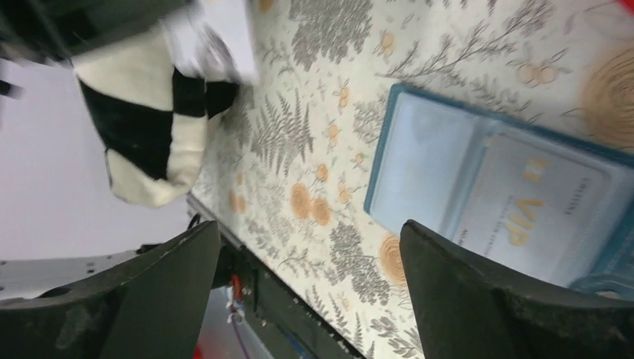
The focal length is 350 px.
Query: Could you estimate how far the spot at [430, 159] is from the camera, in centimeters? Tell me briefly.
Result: It's 22.1 centimetres away.
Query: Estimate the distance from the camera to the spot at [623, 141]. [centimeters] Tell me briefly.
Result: The depth is 15.3 centimetres.
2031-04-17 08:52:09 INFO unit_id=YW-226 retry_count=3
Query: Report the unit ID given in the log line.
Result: YW-226
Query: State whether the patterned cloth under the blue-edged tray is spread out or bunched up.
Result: Spread out
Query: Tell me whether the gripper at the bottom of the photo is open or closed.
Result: Open
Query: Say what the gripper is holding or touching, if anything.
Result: The gripper isn't holding anything between its fingers.
